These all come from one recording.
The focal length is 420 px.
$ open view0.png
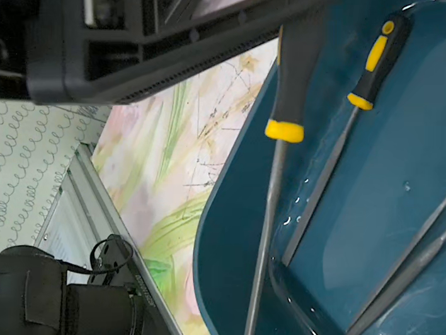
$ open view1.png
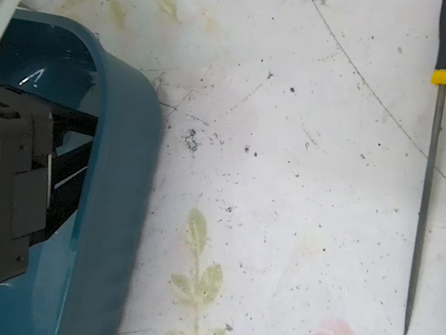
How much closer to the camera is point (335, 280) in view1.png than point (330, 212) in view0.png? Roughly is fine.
6 centimetres
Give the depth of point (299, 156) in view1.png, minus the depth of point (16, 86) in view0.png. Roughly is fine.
12 centimetres
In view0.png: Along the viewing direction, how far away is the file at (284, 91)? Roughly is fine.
14 centimetres
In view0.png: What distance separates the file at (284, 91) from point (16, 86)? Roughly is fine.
8 centimetres
